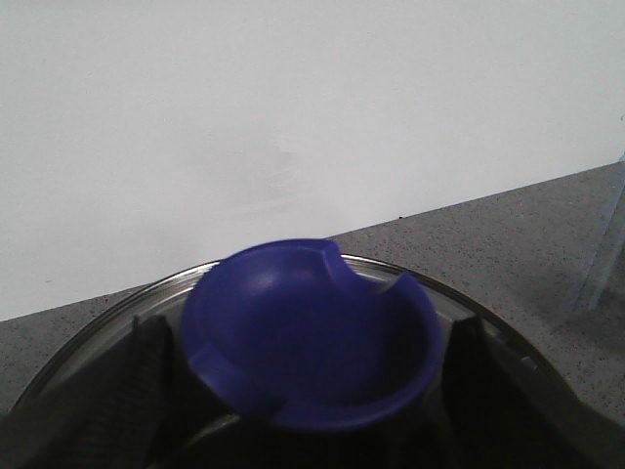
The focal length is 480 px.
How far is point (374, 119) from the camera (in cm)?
42.8
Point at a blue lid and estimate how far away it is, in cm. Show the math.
Position in the image: (305, 344)
Endpoints: (182, 335), (439, 335)
Apparent size = 439 - 182 = 257 px
Physical size: about 5.8 cm
Depth = focal length * physical size / apparent size = 480 * 5.8 / 257 = 10.8 cm
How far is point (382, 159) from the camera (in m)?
0.455
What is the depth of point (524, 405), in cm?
8.1
